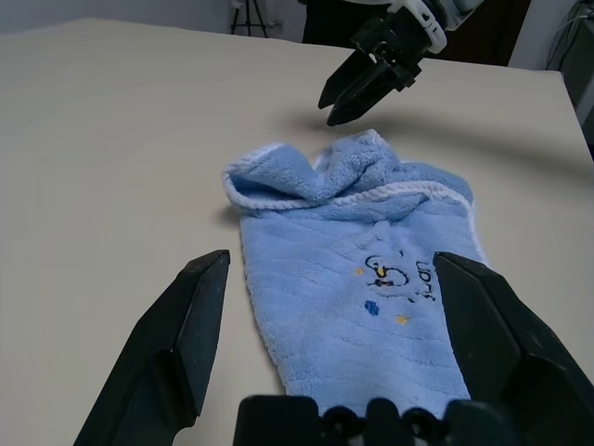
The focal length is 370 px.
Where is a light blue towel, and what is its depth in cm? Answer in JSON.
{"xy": [343, 234], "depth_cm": 28.3}
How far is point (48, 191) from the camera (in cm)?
32.9
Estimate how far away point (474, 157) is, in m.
0.396
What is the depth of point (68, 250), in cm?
27.1
